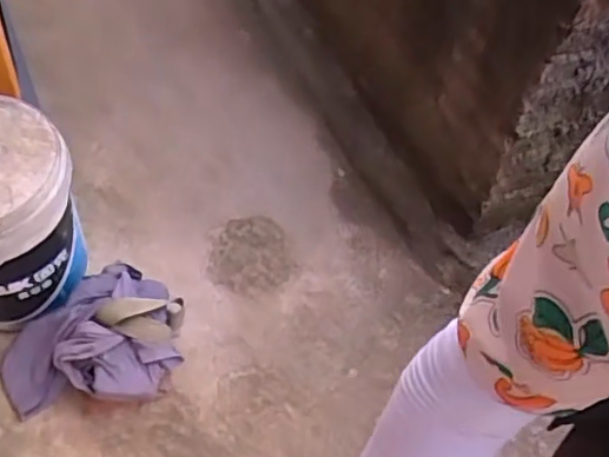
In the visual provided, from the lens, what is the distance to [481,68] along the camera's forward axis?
3.678 feet

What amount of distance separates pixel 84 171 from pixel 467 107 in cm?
80.4

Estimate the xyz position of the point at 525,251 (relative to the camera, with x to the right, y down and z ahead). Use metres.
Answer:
(0.102, 0.010, 0.328)

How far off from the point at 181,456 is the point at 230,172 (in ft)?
2.08

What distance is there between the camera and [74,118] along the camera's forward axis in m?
1.49

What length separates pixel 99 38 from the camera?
5.375 ft

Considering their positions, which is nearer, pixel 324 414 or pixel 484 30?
pixel 484 30

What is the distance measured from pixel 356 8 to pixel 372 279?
56.4 centimetres

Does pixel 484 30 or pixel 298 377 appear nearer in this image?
pixel 484 30

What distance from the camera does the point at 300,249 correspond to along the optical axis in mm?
1417

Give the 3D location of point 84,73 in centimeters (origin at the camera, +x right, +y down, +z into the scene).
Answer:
(-50.6, -35.6, 154.2)

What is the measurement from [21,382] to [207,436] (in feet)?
1.13

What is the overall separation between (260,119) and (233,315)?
0.51 m

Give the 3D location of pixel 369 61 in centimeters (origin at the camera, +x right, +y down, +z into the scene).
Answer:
(14.1, -36.7, 152.2)

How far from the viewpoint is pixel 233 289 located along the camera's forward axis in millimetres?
1360

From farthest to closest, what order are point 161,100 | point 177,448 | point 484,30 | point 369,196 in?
point 161,100
point 369,196
point 177,448
point 484,30

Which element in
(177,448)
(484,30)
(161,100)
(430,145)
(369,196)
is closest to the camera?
(484,30)

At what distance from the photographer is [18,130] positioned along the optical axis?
43.25 inches

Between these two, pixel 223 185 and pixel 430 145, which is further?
pixel 223 185

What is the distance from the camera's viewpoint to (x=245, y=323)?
52.41 inches

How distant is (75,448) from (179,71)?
90.4 centimetres

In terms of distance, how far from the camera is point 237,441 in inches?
47.84

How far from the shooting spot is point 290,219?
1.47 m
